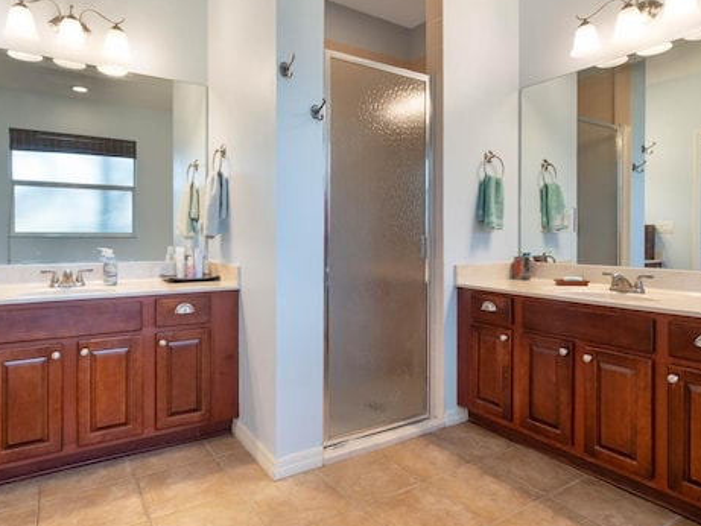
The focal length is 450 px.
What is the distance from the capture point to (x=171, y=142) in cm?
273

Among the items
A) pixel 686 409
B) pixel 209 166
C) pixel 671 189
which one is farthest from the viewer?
pixel 209 166

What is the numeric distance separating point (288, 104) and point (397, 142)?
2.40ft

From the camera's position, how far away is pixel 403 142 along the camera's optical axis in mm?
2548

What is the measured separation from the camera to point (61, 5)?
93.9 inches

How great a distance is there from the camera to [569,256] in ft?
9.08

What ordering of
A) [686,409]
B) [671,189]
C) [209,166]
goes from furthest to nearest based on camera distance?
[209,166] > [671,189] > [686,409]

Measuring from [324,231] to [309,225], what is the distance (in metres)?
0.10

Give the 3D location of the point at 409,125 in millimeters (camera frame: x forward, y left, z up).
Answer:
(2570, -341, 795)

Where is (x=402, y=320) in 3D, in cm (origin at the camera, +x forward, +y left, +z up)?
(262, -30, -32)

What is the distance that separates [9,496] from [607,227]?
126 inches

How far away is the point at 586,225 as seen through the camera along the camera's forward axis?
2707 millimetres

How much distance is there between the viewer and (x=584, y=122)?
2.64 meters

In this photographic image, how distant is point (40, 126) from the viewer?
240cm

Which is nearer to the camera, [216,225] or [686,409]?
[686,409]

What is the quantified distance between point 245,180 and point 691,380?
2106 millimetres

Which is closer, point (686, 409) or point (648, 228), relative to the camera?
point (686, 409)

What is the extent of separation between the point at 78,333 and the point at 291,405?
40.4 inches

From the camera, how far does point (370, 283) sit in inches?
96.7

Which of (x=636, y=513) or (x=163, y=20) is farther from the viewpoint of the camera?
(x=163, y=20)

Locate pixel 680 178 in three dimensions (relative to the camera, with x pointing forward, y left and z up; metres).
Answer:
(2.27, -1.66, 0.43)

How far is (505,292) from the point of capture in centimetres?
242

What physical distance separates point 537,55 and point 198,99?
215cm
